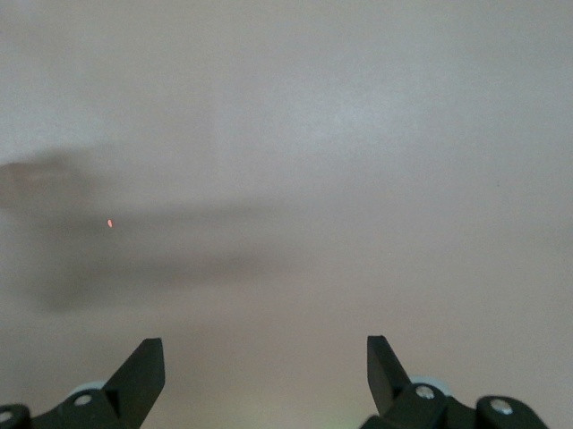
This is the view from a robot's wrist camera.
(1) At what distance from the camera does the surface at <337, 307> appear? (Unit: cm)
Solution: 62.2 centimetres
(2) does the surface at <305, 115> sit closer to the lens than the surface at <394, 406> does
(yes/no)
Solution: no
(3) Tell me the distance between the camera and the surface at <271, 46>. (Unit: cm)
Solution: 54.3 centimetres
